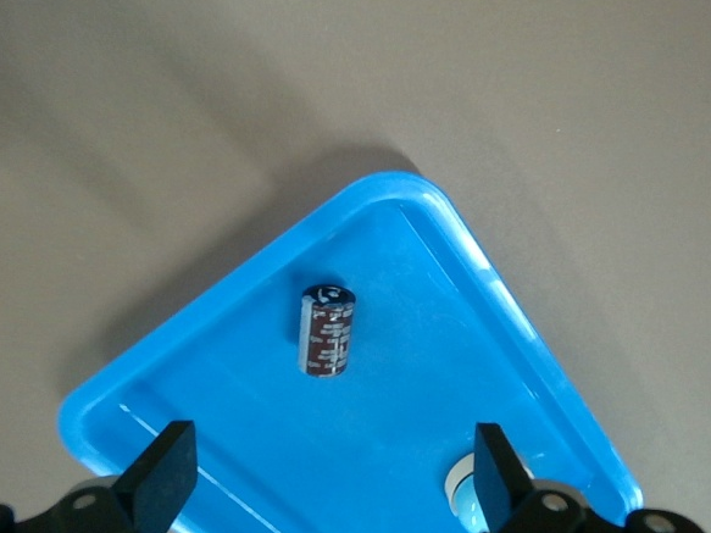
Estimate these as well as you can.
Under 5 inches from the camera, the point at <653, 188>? No.
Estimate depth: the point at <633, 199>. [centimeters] 27.3 centimeters.
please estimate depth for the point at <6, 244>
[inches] 10.2 inches.
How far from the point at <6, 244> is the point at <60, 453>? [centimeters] 14.5 centimeters.
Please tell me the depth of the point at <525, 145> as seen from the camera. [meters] 0.257 meters.
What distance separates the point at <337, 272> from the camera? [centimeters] 27.5 centimeters.
